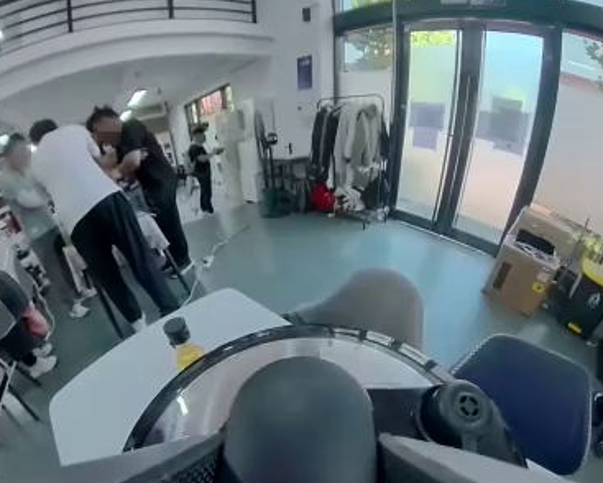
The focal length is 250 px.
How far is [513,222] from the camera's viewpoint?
2.403 m

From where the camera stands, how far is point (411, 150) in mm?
3180

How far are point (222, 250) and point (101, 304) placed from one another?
1507 mm

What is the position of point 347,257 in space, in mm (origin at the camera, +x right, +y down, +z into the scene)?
(496, 158, 2690)

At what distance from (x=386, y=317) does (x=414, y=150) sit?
3048mm

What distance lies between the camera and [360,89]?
11.233 feet

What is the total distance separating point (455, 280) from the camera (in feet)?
7.308

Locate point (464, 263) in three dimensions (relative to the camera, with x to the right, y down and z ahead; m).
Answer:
(1.796, 0.159, 2.505)

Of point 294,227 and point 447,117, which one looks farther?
point 294,227

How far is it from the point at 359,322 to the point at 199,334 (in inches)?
19.18

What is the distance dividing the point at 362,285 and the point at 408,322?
0.686 ft

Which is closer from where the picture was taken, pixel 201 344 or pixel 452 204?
pixel 201 344

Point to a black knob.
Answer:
(301,455)

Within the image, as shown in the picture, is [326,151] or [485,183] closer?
[485,183]

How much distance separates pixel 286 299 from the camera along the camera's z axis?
2.089 m

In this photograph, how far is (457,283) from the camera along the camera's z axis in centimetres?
217.0

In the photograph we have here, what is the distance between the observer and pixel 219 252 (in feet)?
9.866

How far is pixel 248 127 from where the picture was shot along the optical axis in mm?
4488
